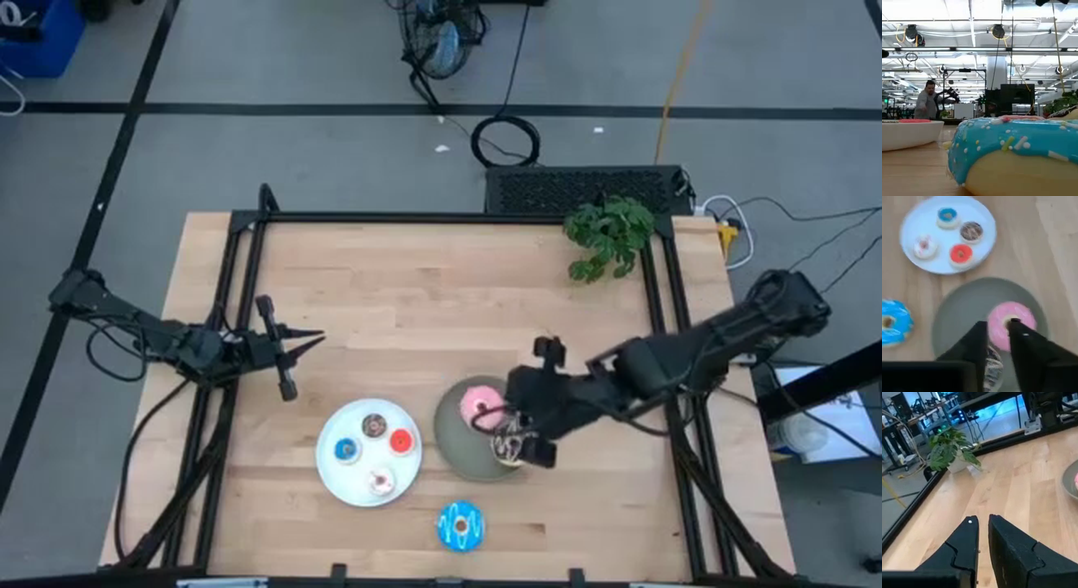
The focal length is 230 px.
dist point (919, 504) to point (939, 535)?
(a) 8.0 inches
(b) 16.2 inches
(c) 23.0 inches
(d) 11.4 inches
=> a
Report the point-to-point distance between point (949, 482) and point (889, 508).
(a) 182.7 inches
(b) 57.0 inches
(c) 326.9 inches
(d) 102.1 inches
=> d
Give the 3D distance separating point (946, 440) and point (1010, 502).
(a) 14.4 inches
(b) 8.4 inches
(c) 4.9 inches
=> a
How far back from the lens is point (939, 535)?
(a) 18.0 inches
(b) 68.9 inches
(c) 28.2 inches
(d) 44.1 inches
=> a
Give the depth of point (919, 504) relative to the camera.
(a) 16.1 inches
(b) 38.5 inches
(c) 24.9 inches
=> c
